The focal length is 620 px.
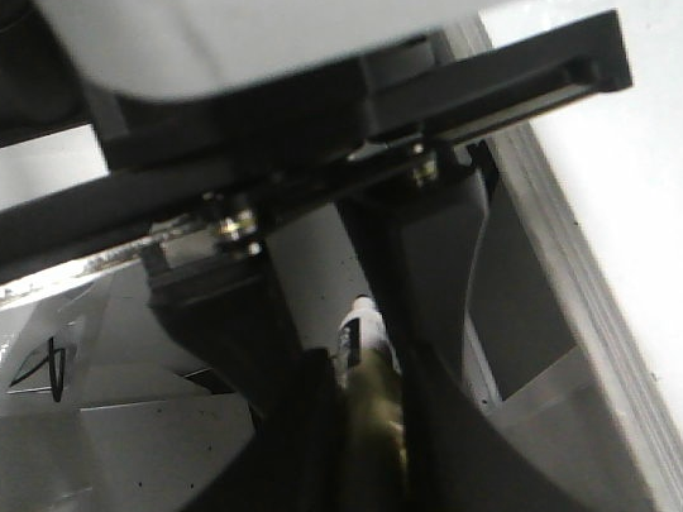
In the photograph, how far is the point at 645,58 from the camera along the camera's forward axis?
241mm

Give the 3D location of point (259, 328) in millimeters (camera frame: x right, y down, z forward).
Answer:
(-19, 17, 145)

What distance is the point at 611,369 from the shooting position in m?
0.233

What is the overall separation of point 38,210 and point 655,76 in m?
0.225

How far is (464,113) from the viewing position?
12.8cm

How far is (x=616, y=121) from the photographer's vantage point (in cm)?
24.6

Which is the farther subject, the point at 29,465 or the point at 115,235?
the point at 29,465

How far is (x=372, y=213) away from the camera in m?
0.134

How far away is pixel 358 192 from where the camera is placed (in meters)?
0.137

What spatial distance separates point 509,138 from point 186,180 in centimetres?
19.3

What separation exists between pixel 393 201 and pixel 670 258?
5.77 inches

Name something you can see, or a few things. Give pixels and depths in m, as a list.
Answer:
- marker [368, 340]: 0.124 m

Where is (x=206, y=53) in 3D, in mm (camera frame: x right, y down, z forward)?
(-17, -25, 76)

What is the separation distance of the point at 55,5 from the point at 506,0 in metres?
0.064

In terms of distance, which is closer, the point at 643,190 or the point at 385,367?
the point at 385,367

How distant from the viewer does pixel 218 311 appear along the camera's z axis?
140 millimetres

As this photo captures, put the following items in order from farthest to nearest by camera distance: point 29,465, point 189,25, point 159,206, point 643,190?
point 29,465
point 643,190
point 159,206
point 189,25

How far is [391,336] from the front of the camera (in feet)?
0.501
